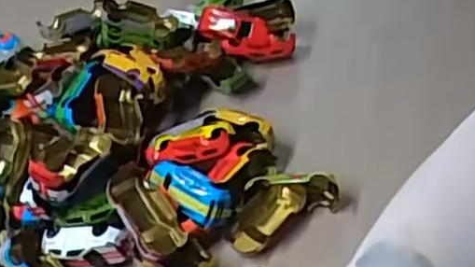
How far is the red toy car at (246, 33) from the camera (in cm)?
58.8
